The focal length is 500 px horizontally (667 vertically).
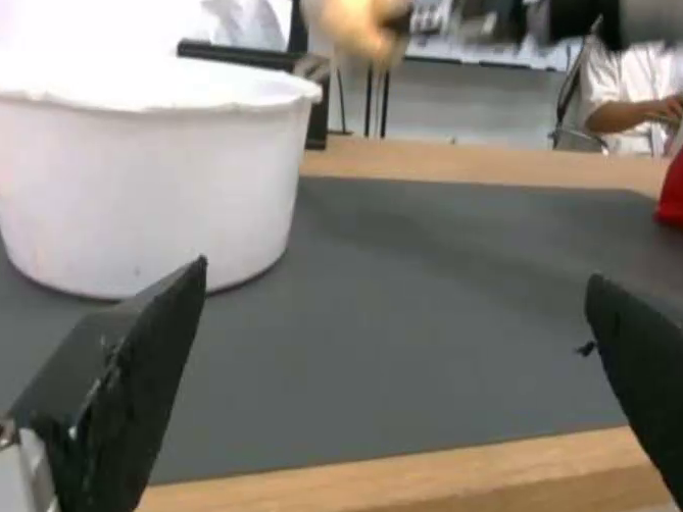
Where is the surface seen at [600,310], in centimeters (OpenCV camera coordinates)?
(6.4, 1.0, 11.9)

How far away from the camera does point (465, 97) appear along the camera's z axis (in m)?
3.19

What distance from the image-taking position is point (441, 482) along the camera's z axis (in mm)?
204

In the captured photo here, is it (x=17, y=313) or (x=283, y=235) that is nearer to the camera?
(x=17, y=313)

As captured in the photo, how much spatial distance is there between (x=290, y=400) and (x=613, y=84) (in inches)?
86.23

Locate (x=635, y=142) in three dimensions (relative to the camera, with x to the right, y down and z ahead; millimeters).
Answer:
(1138, -330, 1888)

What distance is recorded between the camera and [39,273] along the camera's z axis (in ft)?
0.99

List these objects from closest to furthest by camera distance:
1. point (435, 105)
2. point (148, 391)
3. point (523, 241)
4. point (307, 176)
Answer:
point (148, 391) → point (523, 241) → point (307, 176) → point (435, 105)

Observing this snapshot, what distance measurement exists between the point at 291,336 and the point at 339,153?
0.44m

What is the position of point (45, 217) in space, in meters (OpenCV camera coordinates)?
(-0.168, -0.016, 0.285)

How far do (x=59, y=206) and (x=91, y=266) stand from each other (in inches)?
1.20

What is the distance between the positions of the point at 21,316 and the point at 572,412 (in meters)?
0.30

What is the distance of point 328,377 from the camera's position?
0.844ft

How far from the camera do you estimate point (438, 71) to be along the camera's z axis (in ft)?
10.17

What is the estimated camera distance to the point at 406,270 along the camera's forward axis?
1.242 feet

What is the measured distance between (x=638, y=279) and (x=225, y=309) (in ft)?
1.09

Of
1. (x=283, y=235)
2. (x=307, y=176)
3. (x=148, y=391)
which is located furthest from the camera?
(x=307, y=176)

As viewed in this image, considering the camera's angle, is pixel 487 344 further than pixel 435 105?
No

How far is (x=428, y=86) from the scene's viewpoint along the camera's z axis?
3.11m

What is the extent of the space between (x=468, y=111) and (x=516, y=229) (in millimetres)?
2886

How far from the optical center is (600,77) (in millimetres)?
2028

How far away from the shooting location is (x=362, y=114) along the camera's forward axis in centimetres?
301.0

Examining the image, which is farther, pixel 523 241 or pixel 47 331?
pixel 523 241
